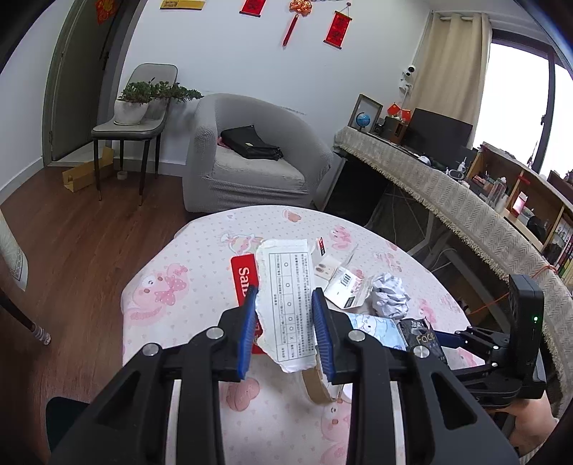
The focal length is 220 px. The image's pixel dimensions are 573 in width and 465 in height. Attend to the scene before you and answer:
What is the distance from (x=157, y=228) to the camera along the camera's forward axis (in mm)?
969

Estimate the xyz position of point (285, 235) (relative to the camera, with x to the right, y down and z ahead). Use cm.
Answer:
(0.2, -0.2, 31.5)

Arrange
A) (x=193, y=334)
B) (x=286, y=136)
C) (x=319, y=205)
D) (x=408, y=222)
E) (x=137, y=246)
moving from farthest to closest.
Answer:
(x=319, y=205) > (x=408, y=222) > (x=286, y=136) > (x=137, y=246) > (x=193, y=334)

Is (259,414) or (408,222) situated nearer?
(259,414)

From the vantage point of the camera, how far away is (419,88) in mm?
1254

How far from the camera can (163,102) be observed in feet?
3.367

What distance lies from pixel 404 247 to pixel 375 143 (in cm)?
74.1

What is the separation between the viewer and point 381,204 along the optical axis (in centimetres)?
166.0

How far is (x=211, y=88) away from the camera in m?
1.162

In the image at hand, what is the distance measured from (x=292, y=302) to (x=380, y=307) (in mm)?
154

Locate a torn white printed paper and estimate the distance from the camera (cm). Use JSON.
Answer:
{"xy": [286, 286], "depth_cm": 11.7}

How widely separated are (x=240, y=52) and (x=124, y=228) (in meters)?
1.288

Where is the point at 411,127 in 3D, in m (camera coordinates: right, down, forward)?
(1.010, -0.877, 1.382)

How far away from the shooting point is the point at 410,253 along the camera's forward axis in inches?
44.45

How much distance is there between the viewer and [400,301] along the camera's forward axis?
0.721 ft

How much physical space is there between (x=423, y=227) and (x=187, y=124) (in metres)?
1.762

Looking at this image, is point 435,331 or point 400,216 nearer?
point 435,331

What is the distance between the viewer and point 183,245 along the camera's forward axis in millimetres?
230
